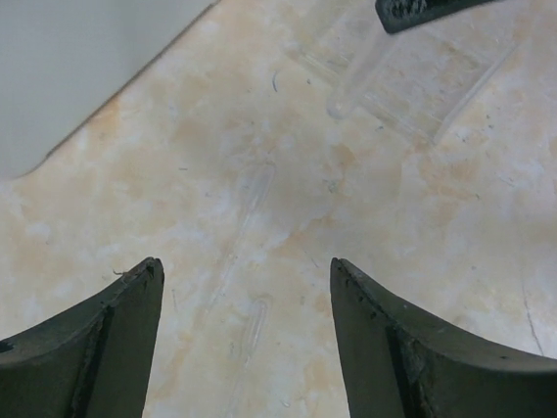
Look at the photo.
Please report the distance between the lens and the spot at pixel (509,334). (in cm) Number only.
28.4
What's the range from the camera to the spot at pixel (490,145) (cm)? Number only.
31.6
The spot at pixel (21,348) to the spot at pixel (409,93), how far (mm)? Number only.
321
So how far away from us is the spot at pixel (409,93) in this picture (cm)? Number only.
33.3
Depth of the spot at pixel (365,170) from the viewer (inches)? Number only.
12.7
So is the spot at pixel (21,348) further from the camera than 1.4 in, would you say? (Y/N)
Y
